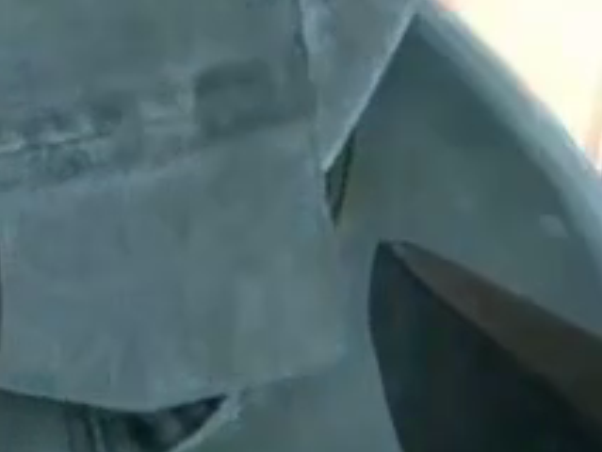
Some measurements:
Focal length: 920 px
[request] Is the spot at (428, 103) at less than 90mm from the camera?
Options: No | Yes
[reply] No
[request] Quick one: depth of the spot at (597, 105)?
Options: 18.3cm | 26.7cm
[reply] 26.7cm
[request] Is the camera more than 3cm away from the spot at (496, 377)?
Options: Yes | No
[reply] Yes
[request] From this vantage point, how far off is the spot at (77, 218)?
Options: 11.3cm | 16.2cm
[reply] 16.2cm
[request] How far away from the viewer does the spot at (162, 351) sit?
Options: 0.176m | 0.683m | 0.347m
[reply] 0.176m
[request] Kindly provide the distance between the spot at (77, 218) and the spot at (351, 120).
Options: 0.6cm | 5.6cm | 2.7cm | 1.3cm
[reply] 5.6cm
